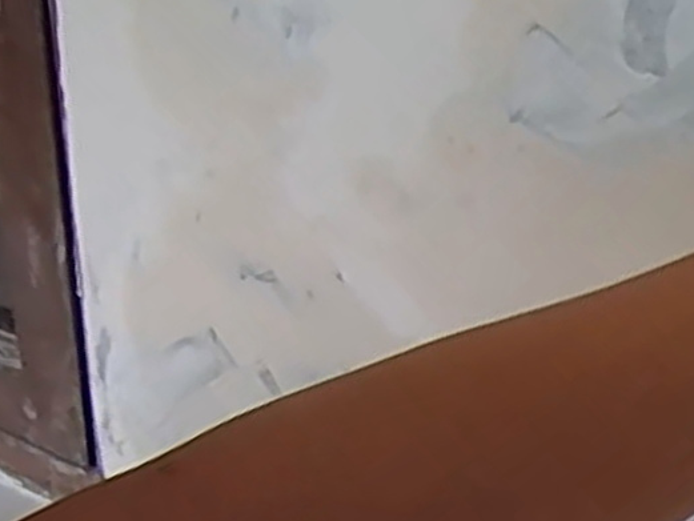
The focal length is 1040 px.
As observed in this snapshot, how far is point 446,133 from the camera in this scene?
1.272 ft

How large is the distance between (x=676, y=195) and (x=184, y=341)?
0.251m

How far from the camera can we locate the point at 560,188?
37.3cm

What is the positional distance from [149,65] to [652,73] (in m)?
0.225

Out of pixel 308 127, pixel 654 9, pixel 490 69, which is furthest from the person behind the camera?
pixel 308 127

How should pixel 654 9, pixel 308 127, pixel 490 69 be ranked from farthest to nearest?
pixel 308 127 → pixel 490 69 → pixel 654 9

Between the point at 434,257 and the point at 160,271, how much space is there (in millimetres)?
152

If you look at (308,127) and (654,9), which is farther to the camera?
(308,127)

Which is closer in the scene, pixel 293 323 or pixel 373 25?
pixel 373 25

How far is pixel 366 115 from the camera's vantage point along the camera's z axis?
409 mm

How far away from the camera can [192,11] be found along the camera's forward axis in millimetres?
436

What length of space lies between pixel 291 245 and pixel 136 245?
9.8 cm

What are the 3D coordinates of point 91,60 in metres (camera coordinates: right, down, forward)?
(-0.120, -0.094, 0.489)

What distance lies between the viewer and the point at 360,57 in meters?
0.401

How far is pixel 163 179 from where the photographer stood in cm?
48.5

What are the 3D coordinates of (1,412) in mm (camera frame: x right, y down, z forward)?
(-224, 98, 674)

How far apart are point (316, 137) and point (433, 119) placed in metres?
0.059

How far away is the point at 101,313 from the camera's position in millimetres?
541

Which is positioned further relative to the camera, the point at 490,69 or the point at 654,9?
the point at 490,69

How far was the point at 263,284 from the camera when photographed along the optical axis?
0.465 metres

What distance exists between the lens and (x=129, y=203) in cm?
50.6

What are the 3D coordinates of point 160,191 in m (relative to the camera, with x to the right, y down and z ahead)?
(-0.088, -0.033, 0.488)

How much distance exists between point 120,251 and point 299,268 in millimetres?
115
